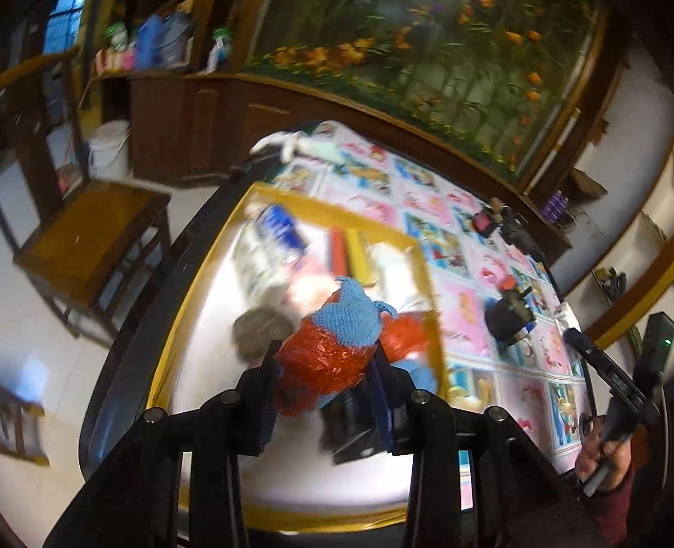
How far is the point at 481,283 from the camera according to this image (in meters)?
0.413

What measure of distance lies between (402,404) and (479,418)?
0.027 metres

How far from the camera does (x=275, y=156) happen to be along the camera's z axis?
0.428 m

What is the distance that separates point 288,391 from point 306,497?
0.406 ft

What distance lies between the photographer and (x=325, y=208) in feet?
1.024

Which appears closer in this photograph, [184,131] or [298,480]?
[298,480]

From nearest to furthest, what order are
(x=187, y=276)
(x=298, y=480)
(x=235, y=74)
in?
(x=298, y=480) < (x=187, y=276) < (x=235, y=74)

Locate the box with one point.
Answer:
[428,272]

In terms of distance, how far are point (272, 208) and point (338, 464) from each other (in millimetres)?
258

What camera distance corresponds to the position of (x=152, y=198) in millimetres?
618

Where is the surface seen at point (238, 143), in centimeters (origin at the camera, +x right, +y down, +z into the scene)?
(-54.4, -73.4, 128.3)

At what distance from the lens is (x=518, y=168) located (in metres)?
1.243

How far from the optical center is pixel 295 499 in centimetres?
13.9

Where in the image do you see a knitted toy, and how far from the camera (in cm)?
(342, 323), 11.4 cm

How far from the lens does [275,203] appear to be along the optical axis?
0.951 ft

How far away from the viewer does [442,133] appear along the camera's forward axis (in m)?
1.207

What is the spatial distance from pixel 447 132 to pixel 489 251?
40.68 inches

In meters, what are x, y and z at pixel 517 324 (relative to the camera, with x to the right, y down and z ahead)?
(0.255, 0.070, 0.304)

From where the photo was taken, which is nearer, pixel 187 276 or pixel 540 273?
pixel 187 276
